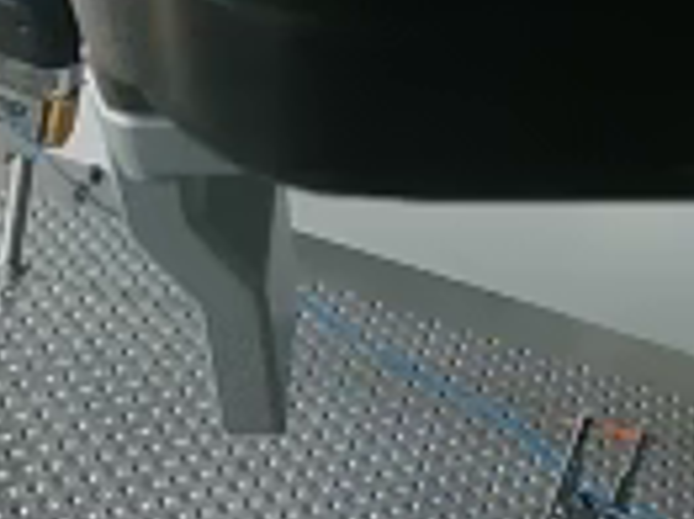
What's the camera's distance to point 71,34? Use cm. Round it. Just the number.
83

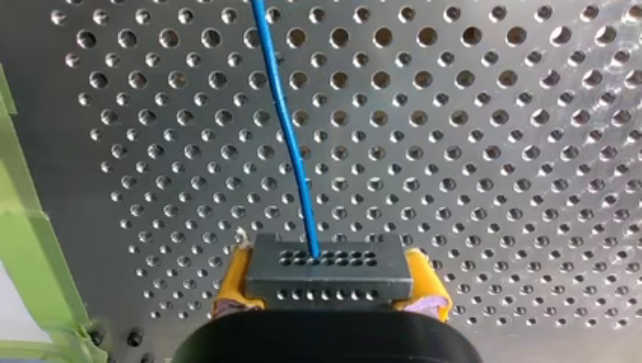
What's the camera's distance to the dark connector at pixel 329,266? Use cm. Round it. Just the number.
12

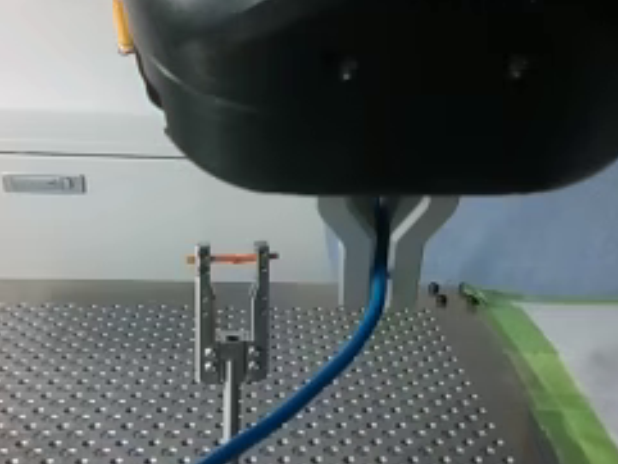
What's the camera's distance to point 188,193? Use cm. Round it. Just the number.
118

